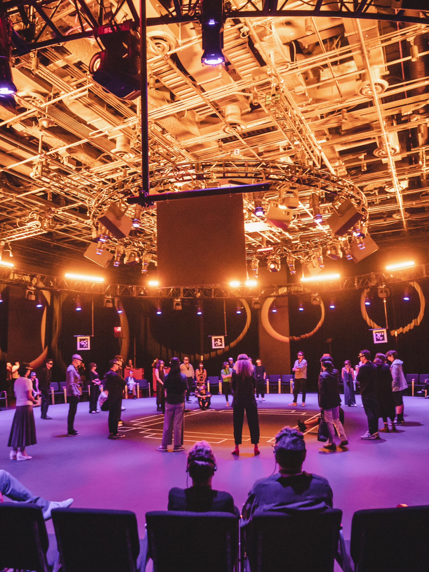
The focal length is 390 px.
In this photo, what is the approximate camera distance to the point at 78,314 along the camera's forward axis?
16406mm

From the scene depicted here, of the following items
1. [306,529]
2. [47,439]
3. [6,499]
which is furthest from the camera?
[47,439]

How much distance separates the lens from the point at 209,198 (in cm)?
380

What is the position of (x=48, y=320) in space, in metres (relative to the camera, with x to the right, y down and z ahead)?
(-6.43, 1.34, 15.27)

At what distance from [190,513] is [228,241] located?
92.9 inches

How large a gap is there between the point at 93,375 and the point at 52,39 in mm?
10408

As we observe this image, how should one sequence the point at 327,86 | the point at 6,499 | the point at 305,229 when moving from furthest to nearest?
the point at 305,229 → the point at 327,86 → the point at 6,499

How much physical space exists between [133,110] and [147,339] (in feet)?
44.4

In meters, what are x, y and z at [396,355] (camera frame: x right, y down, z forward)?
(4.61, 1.76, 10.00)

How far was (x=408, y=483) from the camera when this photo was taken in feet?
16.1

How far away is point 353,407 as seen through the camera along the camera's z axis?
12.3 m

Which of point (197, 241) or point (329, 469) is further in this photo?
point (329, 469)

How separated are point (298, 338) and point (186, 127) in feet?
40.6

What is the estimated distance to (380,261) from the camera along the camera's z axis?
16172mm

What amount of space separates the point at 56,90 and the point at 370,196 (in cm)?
867

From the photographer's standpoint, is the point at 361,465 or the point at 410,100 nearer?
the point at 361,465

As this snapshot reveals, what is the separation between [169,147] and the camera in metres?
8.02

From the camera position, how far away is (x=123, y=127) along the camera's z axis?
6.96m

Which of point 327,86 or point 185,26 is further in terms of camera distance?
point 327,86

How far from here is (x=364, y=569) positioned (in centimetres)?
212

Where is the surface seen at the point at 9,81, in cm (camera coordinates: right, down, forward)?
(-167, -167, 322)

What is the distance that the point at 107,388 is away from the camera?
8.01 metres

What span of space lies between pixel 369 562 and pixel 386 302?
15.2 meters
